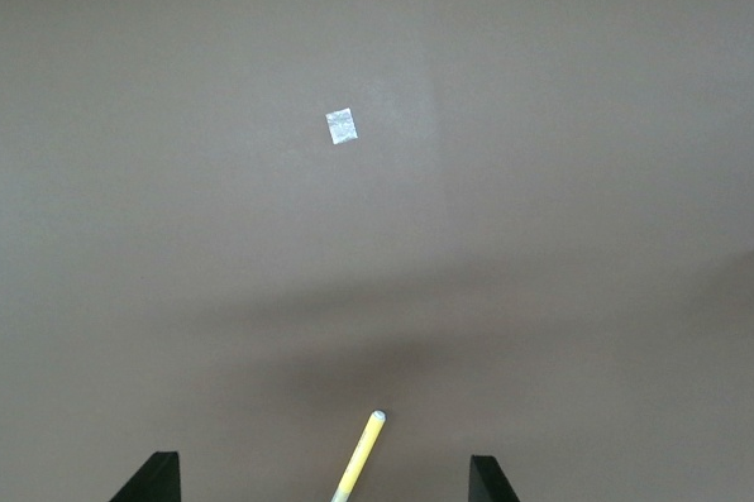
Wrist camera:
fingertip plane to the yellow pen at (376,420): 34.4cm
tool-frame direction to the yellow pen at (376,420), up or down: down
